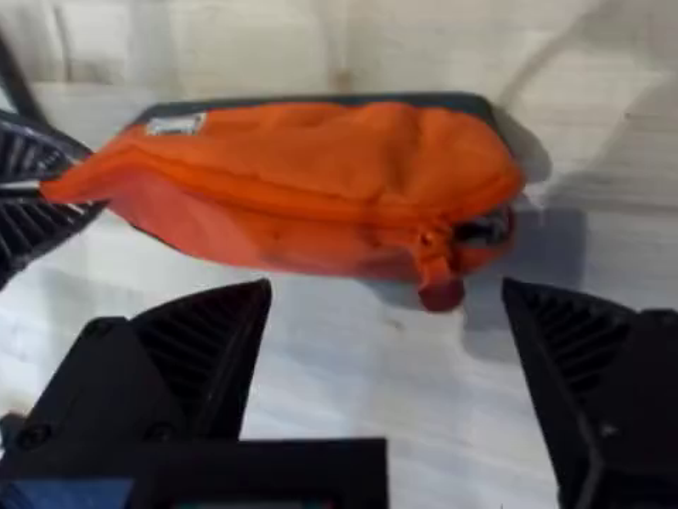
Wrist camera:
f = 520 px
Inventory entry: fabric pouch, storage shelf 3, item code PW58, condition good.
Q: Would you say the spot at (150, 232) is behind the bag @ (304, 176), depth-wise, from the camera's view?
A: yep
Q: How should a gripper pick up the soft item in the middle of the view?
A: Gently, around its middle.
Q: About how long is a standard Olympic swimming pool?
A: An Olympic swimming pool is 50 metres long.
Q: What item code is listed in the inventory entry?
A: The item code listed is PW58.
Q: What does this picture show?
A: An orange zippered pouch lies on a pale surface, with black gripper jaws in the foreground and another dark ridged jaw at the left edge.
